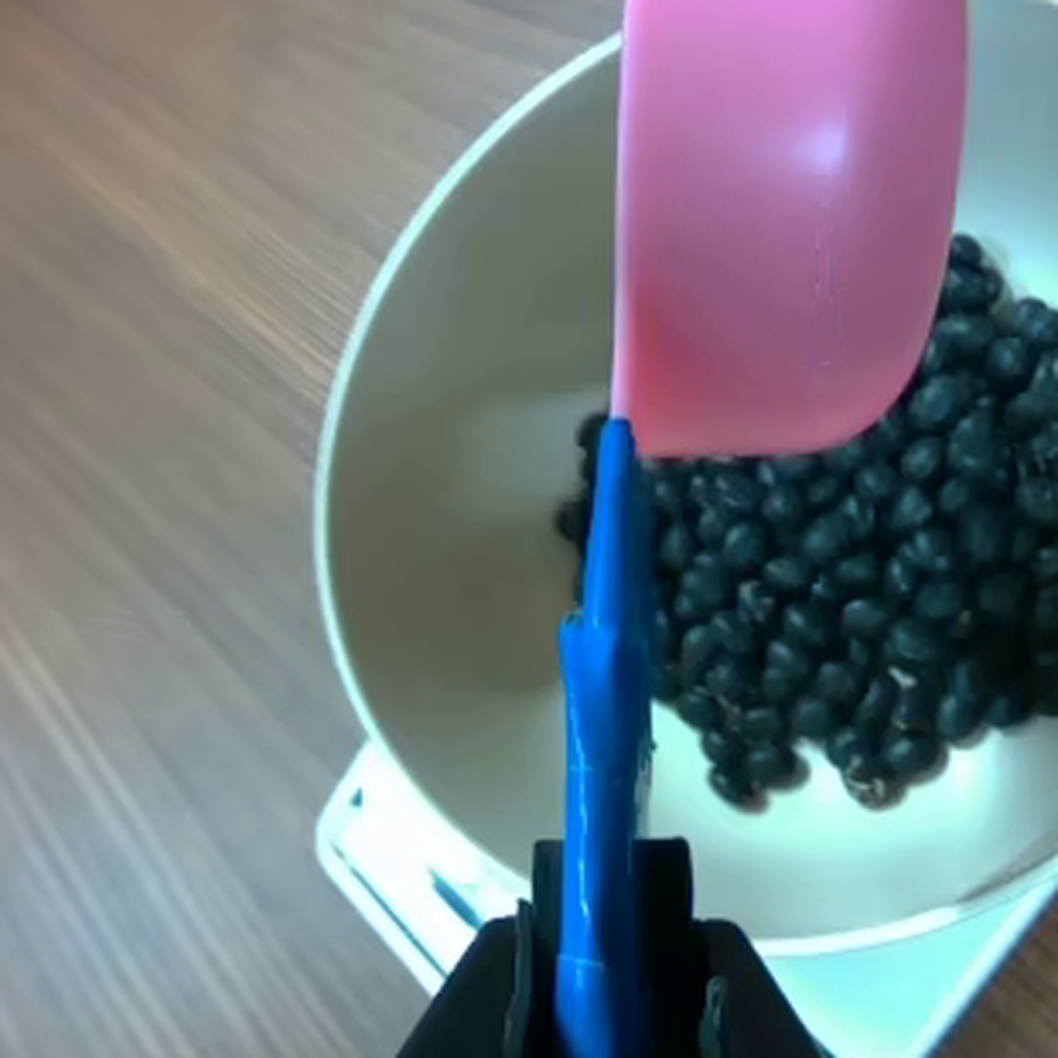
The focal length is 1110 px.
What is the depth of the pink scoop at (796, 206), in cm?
11.9
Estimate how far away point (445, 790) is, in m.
0.189
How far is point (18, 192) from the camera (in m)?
0.471
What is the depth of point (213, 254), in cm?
40.5
